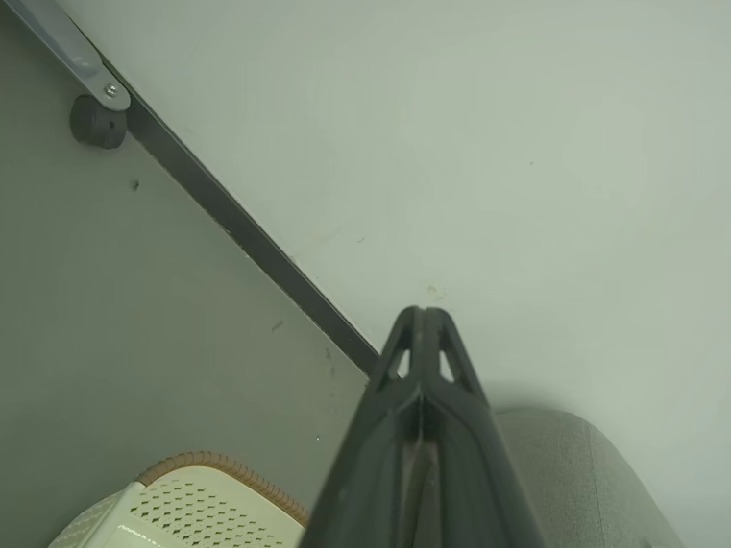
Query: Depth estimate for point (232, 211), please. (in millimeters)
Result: 705
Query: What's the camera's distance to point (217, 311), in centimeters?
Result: 66.2
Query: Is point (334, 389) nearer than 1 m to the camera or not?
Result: yes
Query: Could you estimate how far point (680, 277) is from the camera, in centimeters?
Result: 57.1
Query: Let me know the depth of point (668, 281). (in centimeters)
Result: 57.9
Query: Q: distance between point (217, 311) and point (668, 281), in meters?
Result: 0.611
